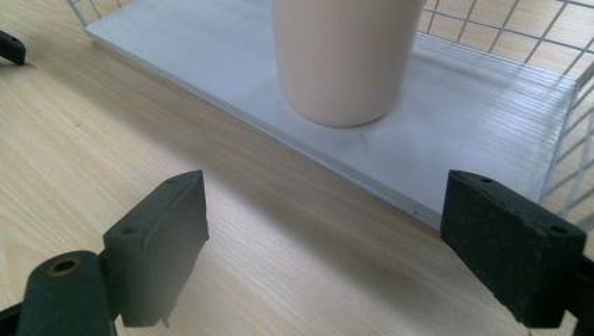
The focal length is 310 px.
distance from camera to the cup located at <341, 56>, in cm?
15.7 centimeters
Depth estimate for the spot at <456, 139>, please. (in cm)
18.7 centimeters
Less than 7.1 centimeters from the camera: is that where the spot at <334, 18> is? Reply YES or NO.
NO
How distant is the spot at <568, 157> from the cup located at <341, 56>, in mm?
147 millimeters
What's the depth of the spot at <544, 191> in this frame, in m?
0.163 meters
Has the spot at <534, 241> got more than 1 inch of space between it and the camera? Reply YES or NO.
YES
